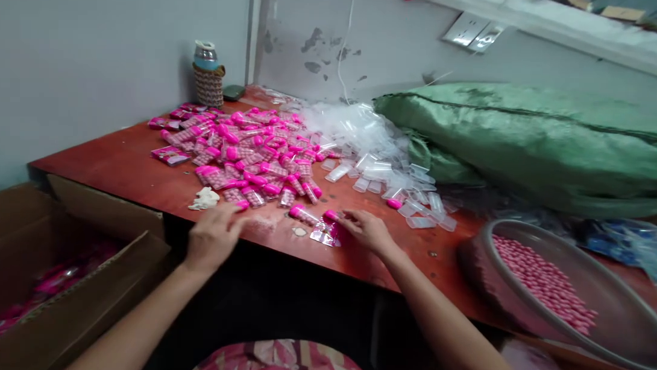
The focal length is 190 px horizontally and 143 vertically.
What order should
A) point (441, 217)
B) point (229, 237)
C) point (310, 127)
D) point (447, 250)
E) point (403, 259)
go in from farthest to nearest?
1. point (310, 127)
2. point (441, 217)
3. point (447, 250)
4. point (403, 259)
5. point (229, 237)

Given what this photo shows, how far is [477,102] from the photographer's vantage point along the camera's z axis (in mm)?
591

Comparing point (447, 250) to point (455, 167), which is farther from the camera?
point (455, 167)

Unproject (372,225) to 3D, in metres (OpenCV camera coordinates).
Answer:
(0.079, 0.099, 0.369)

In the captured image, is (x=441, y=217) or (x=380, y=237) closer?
(x=380, y=237)

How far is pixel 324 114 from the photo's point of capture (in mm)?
735

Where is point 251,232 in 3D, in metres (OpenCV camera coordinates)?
(-0.154, 0.124, 0.359)

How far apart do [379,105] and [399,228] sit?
54.6cm

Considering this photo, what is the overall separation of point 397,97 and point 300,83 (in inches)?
19.32

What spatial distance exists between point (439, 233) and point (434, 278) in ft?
0.51

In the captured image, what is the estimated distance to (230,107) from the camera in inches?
24.60

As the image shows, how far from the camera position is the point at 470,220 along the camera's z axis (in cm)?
65.4

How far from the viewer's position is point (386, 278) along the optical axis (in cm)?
39.4

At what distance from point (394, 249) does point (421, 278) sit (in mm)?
60

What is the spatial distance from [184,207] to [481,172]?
0.82m

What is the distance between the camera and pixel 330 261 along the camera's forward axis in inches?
15.02

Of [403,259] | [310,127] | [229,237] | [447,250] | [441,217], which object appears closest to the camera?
[229,237]

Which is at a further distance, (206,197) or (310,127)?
(310,127)

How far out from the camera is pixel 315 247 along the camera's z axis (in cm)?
39.1

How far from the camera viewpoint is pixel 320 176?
541 millimetres

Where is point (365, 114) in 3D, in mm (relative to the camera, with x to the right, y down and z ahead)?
(133, -349, 705)

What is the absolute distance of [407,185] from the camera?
0.61 m

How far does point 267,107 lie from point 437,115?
0.62m
